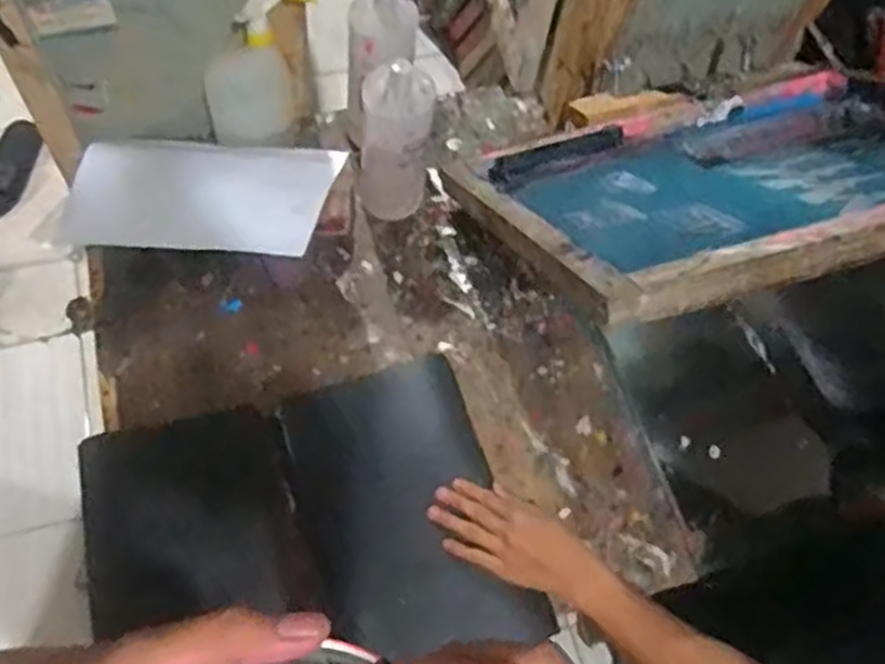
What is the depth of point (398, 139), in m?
0.956
